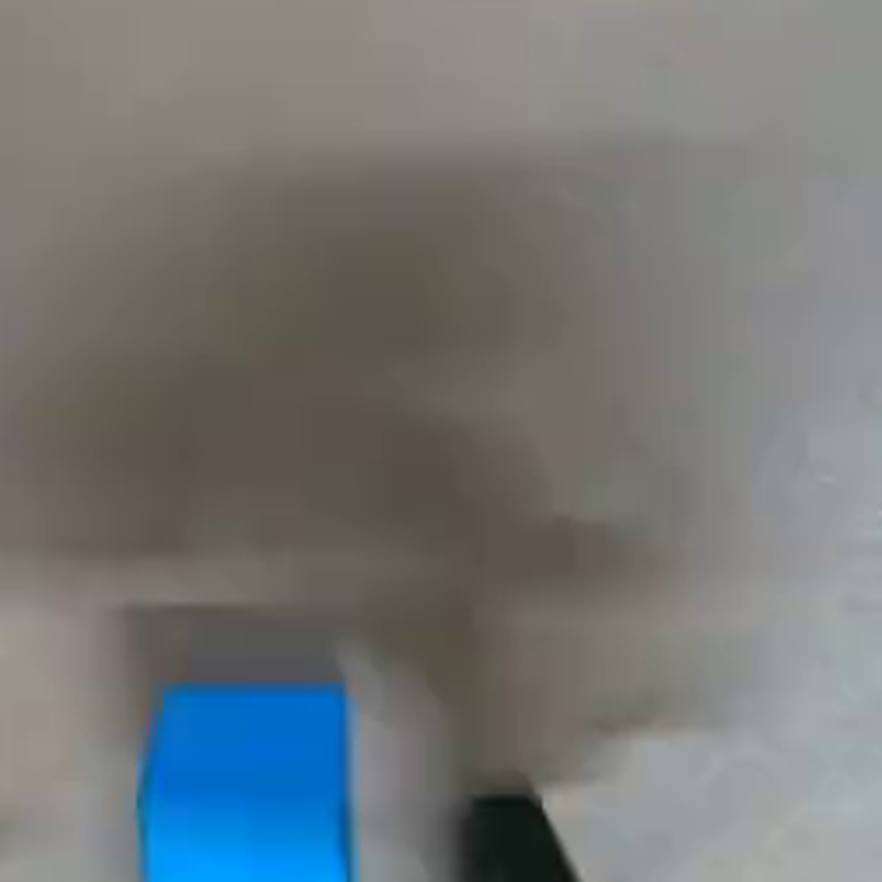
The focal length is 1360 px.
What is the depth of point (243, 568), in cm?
14.1
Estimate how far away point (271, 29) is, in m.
0.126
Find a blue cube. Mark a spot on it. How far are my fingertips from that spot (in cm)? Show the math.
Where the fingertips would meet: pixel (178, 827), depth ≈ 15.6 cm
Blue cube: pixel (253, 859), depth ≈ 12.0 cm
Ahead = object depth - fingertip depth = 12.0 - 15.6 = -3.6 cm
Right of the fingertips ≈ 0.9 cm
Down from the fingertips ≈ -0.9 cm
Distance = sqrt(ahead^2 + right^2 + down^2) = sqrt((-3.6)^2 + 0.9^2 + (-0.9)^2) = 3.8 cm
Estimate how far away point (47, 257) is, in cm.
13.4
